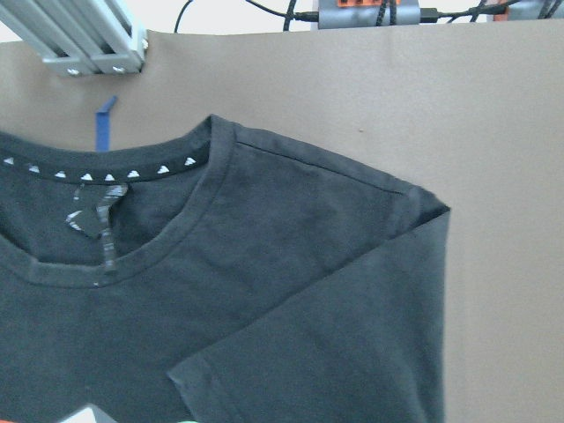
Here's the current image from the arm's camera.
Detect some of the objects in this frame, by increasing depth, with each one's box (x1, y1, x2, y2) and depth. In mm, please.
1. dark gray shirt: [0, 115, 449, 423], 274 mm
2. blue strip: [96, 95, 117, 152], 295 mm

